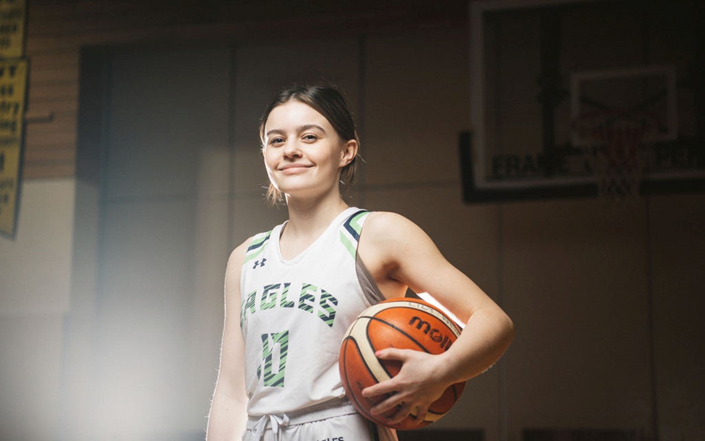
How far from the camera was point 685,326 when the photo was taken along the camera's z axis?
188 inches

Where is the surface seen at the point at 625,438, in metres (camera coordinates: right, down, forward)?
(1.73, 1.38, 4.73)

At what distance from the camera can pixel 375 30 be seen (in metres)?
5.67

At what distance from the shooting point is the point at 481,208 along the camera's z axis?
5277 millimetres

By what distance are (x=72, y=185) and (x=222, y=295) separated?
1.47 meters

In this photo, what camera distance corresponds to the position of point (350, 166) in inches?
72.5

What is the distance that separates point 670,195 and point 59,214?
4.44m

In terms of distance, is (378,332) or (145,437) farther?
(145,437)

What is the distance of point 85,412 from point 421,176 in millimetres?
3070

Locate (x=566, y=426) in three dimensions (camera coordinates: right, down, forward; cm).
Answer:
(139, 134, 486)

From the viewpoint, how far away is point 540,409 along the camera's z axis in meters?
4.92

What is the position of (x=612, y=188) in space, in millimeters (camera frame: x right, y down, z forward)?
(1585, -196, 4547)

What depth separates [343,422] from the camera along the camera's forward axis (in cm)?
148

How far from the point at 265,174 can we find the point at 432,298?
14.0 feet

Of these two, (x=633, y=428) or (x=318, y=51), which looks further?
(x=318, y=51)

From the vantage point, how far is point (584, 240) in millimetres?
5059

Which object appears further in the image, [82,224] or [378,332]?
[82,224]

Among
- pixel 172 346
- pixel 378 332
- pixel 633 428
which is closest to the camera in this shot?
pixel 378 332

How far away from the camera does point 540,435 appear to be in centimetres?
482

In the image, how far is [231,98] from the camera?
591cm

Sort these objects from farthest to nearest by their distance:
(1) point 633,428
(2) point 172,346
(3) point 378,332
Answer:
1. (2) point 172,346
2. (1) point 633,428
3. (3) point 378,332

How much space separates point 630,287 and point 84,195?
13.5 feet

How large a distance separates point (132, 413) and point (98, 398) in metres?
0.29
